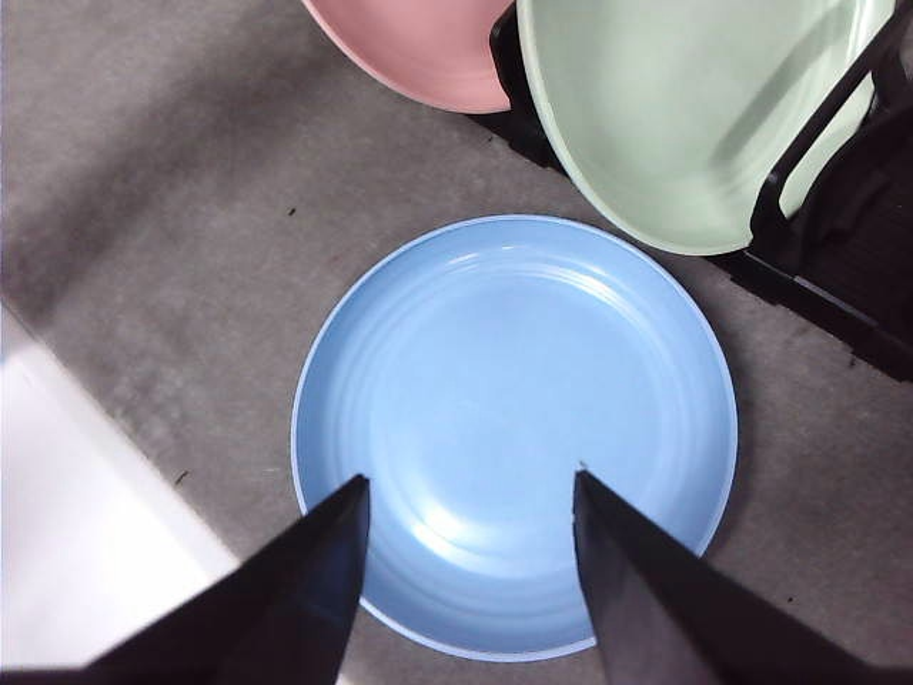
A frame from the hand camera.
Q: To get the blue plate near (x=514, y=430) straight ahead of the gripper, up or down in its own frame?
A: down
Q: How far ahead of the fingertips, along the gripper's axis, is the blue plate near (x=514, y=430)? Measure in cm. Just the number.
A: 16.5
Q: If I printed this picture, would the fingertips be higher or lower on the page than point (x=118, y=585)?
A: higher
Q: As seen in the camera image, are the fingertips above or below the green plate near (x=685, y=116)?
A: below
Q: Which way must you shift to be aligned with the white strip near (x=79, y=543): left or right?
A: left
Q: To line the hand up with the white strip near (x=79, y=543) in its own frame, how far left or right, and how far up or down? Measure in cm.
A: left: 20.3, down: 14.8
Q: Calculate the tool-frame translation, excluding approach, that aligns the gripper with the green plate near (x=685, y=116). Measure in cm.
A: right: 9.7, up: 6.1
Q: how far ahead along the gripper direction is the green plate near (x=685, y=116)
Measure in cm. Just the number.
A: 20.2
